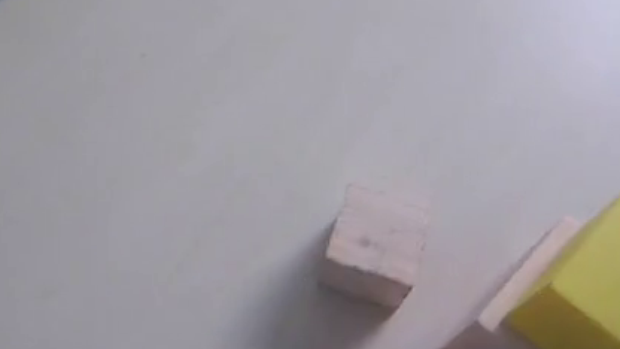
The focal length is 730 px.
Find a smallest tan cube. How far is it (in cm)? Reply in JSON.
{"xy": [377, 240], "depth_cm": 38.9}
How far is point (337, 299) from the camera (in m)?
0.43
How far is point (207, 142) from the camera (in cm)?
45.2
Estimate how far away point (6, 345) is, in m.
0.41
